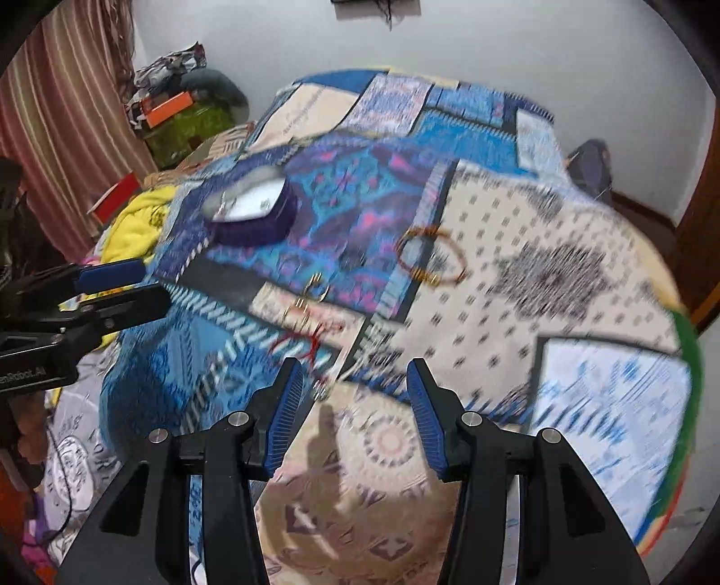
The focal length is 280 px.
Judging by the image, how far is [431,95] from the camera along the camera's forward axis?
0.529 m

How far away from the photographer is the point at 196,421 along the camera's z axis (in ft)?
0.473

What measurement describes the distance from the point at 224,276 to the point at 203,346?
0.068m

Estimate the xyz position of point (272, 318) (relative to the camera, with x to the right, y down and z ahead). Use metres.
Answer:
(-0.057, 0.015, 0.195)

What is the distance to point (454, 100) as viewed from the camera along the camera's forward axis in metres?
0.516

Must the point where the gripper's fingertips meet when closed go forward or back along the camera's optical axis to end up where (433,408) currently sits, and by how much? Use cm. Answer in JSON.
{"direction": "back", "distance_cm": 4.6}

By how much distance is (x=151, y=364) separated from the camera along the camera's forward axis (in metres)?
0.177

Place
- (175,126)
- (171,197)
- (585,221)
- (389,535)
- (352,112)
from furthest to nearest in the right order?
(175,126) → (352,112) → (171,197) → (585,221) → (389,535)

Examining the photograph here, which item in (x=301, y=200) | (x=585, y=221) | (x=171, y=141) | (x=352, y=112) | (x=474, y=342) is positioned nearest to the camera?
(x=474, y=342)

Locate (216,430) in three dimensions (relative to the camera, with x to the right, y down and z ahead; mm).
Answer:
(-40, 39, 68)

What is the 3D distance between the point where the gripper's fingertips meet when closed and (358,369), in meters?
0.036

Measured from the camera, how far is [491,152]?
433 millimetres

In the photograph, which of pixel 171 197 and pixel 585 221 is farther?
pixel 171 197

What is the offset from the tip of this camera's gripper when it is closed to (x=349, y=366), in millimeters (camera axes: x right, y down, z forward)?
(-2, 6, 37)

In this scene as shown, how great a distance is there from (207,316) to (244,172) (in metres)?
0.226

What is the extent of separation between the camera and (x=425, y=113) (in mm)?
509

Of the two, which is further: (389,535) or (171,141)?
(171,141)

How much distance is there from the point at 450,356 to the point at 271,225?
176mm

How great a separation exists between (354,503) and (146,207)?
0.630 metres

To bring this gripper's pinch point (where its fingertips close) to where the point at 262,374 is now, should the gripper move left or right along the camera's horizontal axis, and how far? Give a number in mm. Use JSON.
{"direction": "left", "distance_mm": 58}

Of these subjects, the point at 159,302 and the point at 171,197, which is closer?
the point at 159,302

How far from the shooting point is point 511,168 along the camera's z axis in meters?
0.388

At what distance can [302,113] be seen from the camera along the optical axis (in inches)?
21.58

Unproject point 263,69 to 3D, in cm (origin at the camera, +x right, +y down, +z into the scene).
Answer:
(-50.5, -131.7, 114.5)

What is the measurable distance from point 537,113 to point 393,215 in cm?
62.8

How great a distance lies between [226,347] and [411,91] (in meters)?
0.709

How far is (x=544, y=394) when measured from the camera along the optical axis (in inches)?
4.41
